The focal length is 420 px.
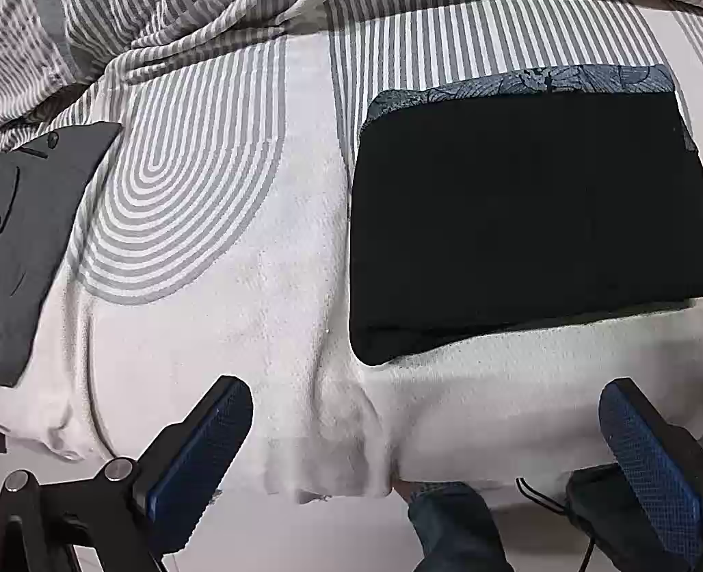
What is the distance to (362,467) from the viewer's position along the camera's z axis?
0.38m

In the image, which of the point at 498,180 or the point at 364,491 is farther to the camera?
the point at 364,491

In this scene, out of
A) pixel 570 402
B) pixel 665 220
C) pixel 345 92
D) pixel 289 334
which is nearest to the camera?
pixel 665 220

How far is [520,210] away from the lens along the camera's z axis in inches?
10.69

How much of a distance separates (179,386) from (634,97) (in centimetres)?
48.0

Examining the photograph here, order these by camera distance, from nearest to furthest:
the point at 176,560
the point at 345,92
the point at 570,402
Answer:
the point at 570,402 < the point at 345,92 < the point at 176,560

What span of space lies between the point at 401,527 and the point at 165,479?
0.92 metres

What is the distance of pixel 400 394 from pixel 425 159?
0.19 metres

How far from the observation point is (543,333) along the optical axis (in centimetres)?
31.8

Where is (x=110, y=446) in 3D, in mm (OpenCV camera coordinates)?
(-289, 188, 413)

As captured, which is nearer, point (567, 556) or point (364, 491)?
point (364, 491)

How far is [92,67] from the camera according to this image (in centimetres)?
47.1

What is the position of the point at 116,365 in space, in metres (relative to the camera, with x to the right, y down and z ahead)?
(-0.256, 0.088, 0.401)

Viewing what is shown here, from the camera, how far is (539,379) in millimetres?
317

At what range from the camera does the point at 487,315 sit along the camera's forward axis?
0.27 m

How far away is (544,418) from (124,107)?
613 millimetres

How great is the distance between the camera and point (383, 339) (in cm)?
29.6

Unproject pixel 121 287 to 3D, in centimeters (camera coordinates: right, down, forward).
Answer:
(-25.2, 0.6, 41.2)

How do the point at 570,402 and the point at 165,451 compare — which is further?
the point at 570,402

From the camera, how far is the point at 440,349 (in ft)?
1.12

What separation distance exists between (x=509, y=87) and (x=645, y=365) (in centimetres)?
26.1

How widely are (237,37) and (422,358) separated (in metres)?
0.44

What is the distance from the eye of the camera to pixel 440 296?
281mm
